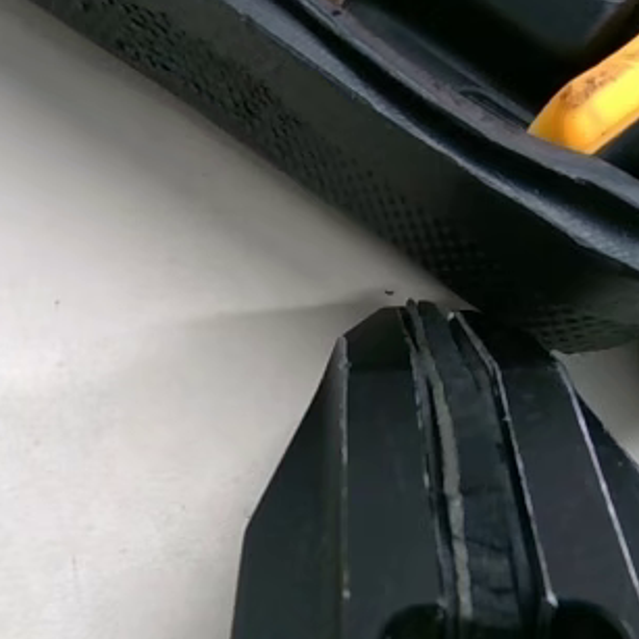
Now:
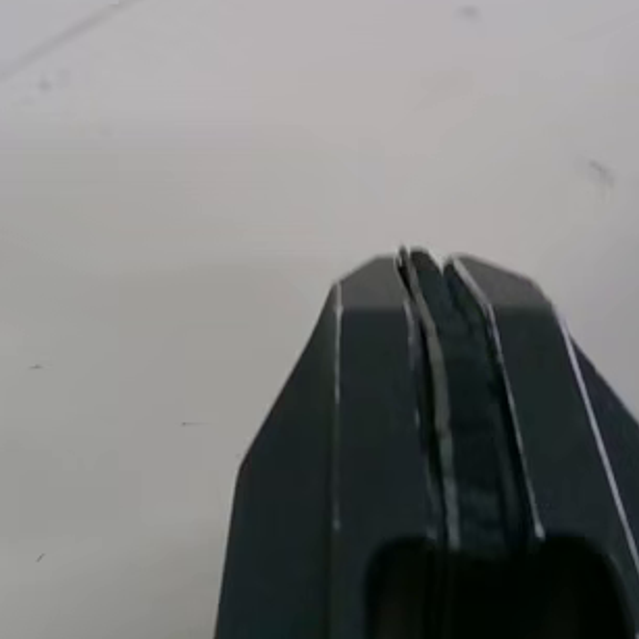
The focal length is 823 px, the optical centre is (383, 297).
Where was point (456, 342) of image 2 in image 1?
on the gripper
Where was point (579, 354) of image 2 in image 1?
on the gripper
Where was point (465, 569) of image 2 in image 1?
on the gripper
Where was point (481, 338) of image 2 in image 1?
on the gripper
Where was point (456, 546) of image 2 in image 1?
on the gripper
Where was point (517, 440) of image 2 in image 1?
on the gripper
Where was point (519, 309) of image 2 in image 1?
on the gripper
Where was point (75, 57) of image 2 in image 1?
out of view
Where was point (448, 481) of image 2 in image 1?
on the gripper
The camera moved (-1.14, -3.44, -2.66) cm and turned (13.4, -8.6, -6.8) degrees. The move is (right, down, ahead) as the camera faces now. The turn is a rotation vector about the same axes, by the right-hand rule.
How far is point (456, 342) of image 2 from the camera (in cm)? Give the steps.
Same point in image 1: it moves with the camera, so can't triangulate
Depth by eye ≈ 7.0 cm
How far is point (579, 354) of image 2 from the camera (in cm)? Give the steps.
Same point in image 1: it moves with the camera, so can't triangulate
Depth by eye ≈ 6.8 cm
